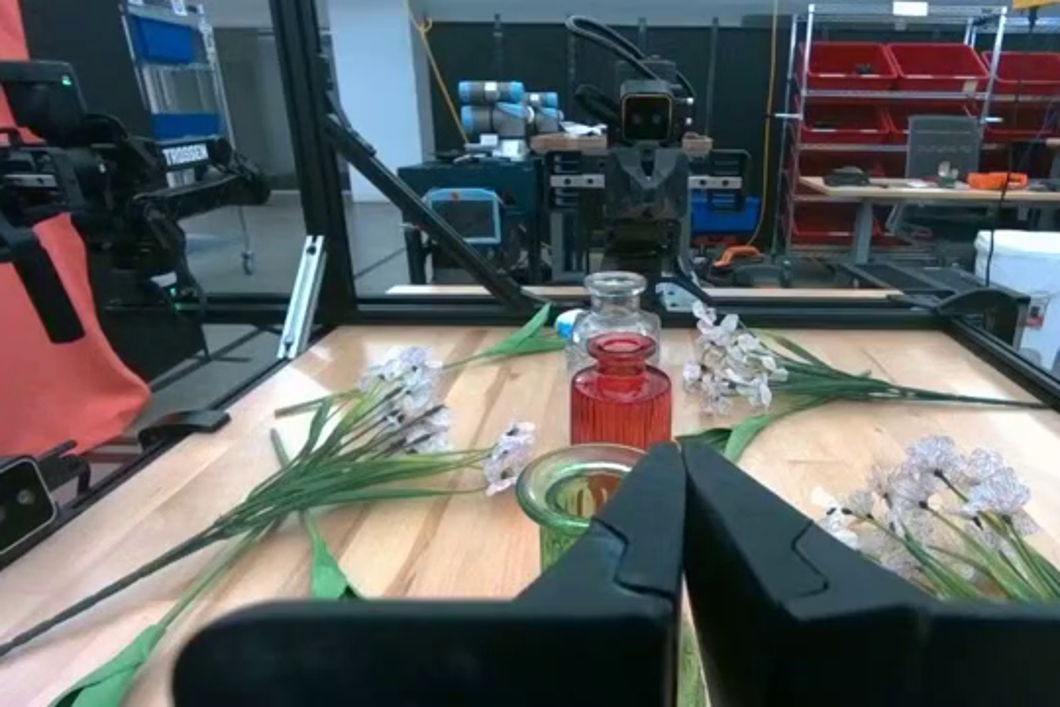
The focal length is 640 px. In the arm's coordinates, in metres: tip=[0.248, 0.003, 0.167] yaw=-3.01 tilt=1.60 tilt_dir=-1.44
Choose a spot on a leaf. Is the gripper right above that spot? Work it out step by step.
Leaf: at (120, 668)
Spot straight below the gripper: below the picture
Gap right in the picture ≈ -0.233 m
Gap up in the picture ≈ 0.117 m
Picture right, in the arm's axes = (cos(yaw), sin(yaw)) = (cos(-3.01), sin(-3.01)) = (-0.991, -0.131)
Picture up, in the arm's axes = (-sin(yaw), cos(yaw)) = (0.131, -0.991)
Move = gap right × picture right + gap up × picture up = -0.233 × (-0.991, -0.131) + 0.117 × (0.131, -0.991) = (0.246, -0.085) m
Goal = tip + move = (0.248, 0.003) + (0.246, -0.085) = (0.494, -0.082) m
Distance to move = √(0.246² + (-0.085)²) = 0.260 m
Lined up (within 0.02 m)? 0.260 ≥ 0.02, so no
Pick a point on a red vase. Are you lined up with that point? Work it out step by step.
Red vase: at (623, 389)
Spot straight below the gripper: below the picture
Gap right in the picture ≈ -0.012 m
Gap up in the picture ≈ 0.187 m
Picture right, in the arm's axes = (cos(yaw), sin(yaw)) = (cos(-3.01), sin(-3.01)) = (-0.991, -0.131)
Picture up, in the arm's axes = (-sin(yaw), cos(yaw)) = (0.131, -0.991)
Move = gap right × picture right + gap up × picture up = -0.012 × (-0.991, -0.131) + 0.187 × (0.131, -0.991) = (0.036, -0.184) m
Goal = tip + move = (0.248, 0.003) + (0.036, -0.184) = (0.284, -0.181) m
Distance to move = √(0.036² + (-0.184)²) = 0.187 m
Lined up (within 0.02 m)? 0.187 ≥ 0.02, so no
